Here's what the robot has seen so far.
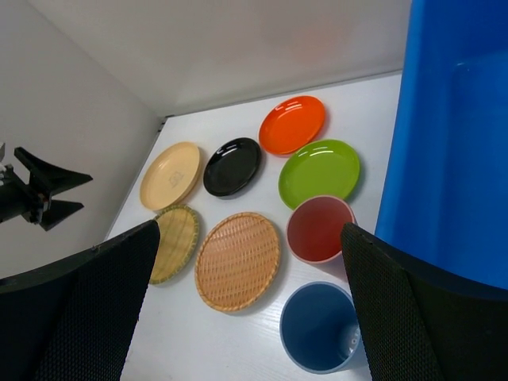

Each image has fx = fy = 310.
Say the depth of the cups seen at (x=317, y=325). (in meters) 0.370
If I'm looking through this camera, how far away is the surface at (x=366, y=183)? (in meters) 0.505
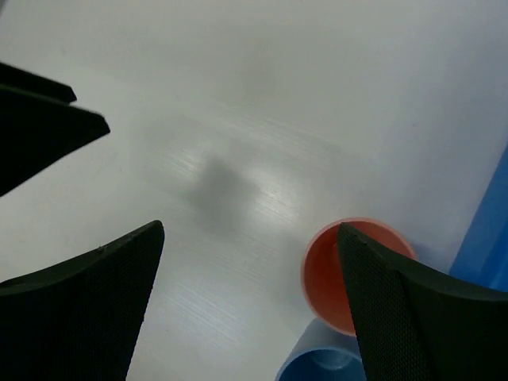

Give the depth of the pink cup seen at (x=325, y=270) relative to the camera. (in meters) 0.262
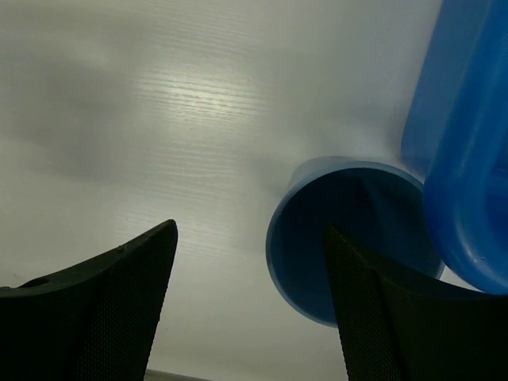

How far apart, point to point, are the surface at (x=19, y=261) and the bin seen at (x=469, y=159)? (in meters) 0.385
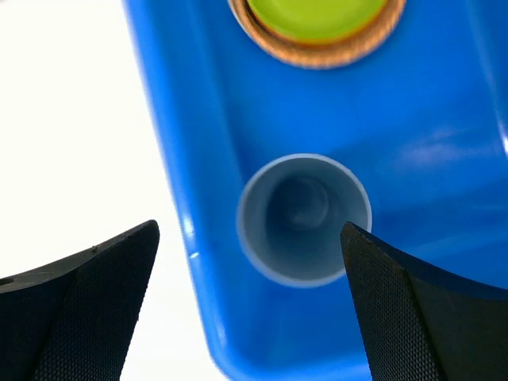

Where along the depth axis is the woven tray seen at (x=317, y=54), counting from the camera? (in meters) 0.324
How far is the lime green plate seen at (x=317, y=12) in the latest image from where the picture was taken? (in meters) 0.316
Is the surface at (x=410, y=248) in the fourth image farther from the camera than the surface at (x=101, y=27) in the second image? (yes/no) No
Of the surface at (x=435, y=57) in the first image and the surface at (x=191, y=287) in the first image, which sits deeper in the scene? surface at (x=191, y=287) in the first image
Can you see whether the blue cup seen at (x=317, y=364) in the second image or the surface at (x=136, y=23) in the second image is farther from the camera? surface at (x=136, y=23) in the second image
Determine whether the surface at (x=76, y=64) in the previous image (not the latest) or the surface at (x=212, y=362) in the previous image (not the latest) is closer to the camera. surface at (x=76, y=64) in the previous image (not the latest)
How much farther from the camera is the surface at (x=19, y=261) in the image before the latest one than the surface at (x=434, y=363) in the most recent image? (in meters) 0.240
